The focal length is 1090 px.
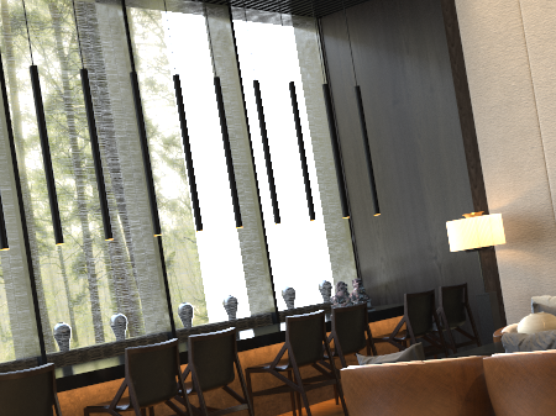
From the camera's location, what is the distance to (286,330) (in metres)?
8.03

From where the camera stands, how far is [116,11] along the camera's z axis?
1009 cm

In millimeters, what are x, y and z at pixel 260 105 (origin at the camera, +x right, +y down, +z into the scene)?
(-158, -878, 9458)

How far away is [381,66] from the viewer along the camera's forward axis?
11922mm

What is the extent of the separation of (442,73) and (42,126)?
17.0 ft

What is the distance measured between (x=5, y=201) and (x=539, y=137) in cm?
422

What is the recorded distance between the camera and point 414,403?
17.7 feet

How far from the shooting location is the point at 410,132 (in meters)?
11.7

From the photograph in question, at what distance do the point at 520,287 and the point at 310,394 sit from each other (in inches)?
93.7

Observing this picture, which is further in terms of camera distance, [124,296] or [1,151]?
[124,296]

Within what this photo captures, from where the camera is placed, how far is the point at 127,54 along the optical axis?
10.0 meters

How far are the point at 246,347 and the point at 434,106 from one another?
14.1 ft

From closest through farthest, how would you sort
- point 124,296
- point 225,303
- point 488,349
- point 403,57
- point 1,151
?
point 488,349 → point 1,151 → point 124,296 → point 225,303 → point 403,57

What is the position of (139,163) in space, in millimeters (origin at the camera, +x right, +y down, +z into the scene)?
(-1270, -404, 9958)

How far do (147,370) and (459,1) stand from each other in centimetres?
343

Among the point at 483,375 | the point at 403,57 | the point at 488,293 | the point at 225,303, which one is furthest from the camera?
the point at 403,57

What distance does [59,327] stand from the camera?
8.95 meters

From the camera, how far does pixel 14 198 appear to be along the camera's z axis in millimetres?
8790

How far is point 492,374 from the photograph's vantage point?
16.9 feet

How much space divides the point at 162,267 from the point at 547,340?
5.40 meters

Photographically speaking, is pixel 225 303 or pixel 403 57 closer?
pixel 225 303

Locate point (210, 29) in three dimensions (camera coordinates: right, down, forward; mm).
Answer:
(-700, -1845, 11369)

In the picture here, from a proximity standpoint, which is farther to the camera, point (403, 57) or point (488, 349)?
point (403, 57)
